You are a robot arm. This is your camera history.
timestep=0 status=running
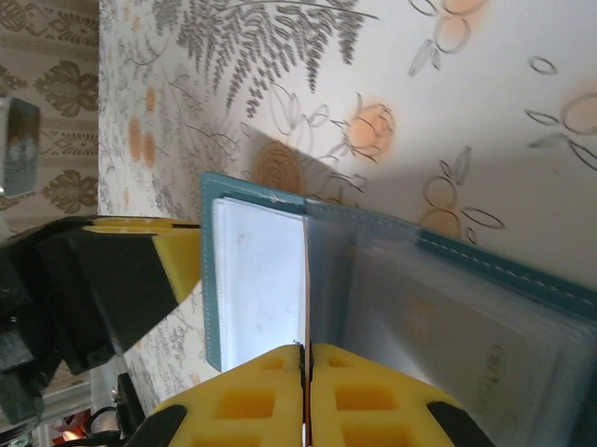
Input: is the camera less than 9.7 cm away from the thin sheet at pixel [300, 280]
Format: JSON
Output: {"answer": false}
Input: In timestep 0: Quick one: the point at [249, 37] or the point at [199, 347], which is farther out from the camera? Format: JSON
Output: {"answer": "point at [199, 347]"}
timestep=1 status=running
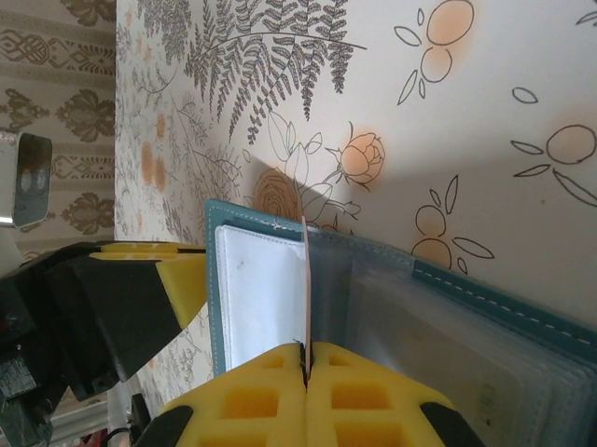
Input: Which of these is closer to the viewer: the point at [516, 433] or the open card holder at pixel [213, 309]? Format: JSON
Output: {"answer": "point at [516, 433]"}
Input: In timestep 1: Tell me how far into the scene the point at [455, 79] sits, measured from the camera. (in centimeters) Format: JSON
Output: {"answer_cm": 9.1}
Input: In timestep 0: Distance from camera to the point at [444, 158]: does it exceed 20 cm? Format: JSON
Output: {"answer": false}
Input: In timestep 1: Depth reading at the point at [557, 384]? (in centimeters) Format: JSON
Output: {"answer_cm": 6.8}
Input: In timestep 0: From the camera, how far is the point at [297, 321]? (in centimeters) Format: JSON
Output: {"answer_cm": 13.2}
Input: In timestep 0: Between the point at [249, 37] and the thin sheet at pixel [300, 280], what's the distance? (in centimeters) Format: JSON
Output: {"answer_cm": 11.5}
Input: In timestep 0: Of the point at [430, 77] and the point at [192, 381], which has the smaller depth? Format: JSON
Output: {"answer": "point at [430, 77]"}
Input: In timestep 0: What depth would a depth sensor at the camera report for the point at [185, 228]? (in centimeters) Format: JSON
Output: {"answer_cm": 19.8}
